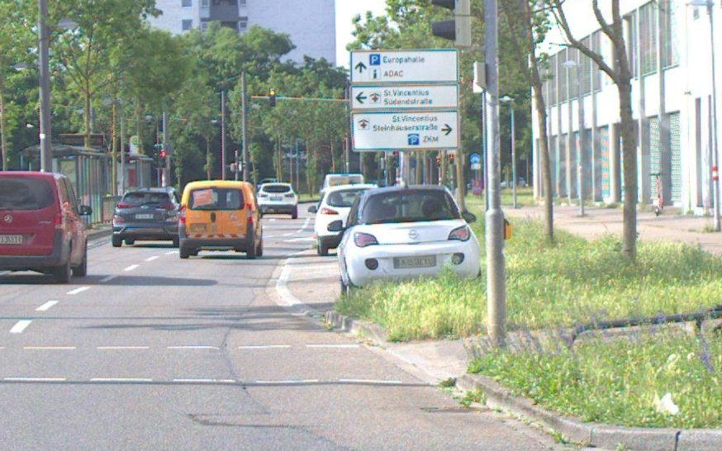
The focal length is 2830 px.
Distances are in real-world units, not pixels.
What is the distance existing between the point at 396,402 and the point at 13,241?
84.3 feet

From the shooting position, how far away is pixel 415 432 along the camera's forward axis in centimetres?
1850

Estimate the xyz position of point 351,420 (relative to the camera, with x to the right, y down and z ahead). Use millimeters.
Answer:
(-68, 1336, 19569)

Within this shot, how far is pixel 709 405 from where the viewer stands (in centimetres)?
1718

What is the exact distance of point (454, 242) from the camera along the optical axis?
115 ft

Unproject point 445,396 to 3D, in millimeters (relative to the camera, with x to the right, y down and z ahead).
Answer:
(648, 1298, 21675)

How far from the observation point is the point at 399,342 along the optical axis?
90.0 ft

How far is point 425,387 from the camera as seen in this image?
22.5 m

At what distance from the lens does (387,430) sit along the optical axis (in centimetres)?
1882

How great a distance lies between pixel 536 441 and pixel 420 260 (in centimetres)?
1749

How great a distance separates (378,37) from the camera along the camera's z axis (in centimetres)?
7339

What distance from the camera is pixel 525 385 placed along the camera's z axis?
21.0m

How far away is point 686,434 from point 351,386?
6005mm

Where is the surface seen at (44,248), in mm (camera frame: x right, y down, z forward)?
(-5158, 374, 46011)

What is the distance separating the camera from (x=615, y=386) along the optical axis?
1905 centimetres

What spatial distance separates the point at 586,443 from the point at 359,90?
5438 cm
